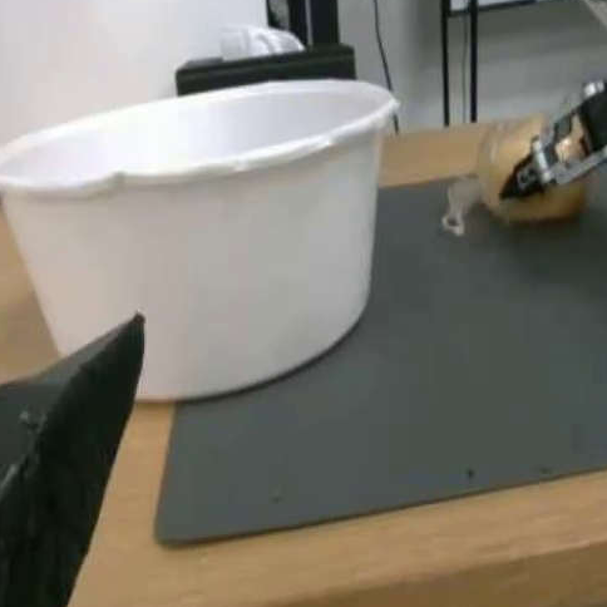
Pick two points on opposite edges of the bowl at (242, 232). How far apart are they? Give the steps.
Actual size ≈ 17.7 cm
Opposite edges: (35, 285), (376, 199)
Size in pixels = √((376 − 35)² + (285 − 199)²) = 352 px
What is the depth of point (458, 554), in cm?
21.7
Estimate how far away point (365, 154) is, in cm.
30.1
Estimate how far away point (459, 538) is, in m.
0.222
